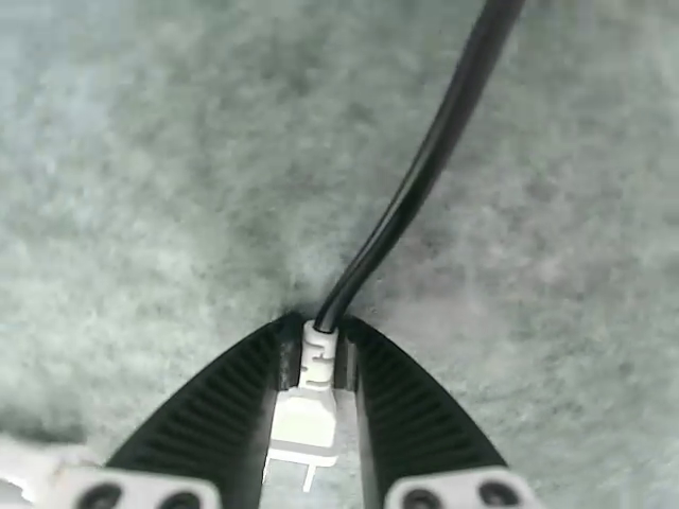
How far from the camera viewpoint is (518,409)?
5.53 inches

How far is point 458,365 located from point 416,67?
0.079 metres

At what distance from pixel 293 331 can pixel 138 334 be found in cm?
3.9

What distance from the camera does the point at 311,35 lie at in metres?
0.082

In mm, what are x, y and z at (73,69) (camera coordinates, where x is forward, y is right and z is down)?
(84, -48, -32)

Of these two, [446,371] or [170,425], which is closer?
[170,425]

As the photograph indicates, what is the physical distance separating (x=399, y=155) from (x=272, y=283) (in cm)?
4.2

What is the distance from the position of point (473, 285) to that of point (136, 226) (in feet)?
0.252

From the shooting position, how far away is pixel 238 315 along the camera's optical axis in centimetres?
11.6

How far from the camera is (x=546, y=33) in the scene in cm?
8.4

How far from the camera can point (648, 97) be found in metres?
0.090

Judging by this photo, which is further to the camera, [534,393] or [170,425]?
[534,393]

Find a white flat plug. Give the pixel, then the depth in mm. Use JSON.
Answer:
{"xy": [308, 408], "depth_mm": 123}

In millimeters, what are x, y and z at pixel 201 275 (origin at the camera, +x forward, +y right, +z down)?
(109, -34, 5)

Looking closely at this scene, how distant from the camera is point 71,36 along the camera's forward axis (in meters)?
0.081

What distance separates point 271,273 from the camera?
0.109 m

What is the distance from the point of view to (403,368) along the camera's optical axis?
0.346ft

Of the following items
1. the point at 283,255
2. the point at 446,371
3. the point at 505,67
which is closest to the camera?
the point at 505,67
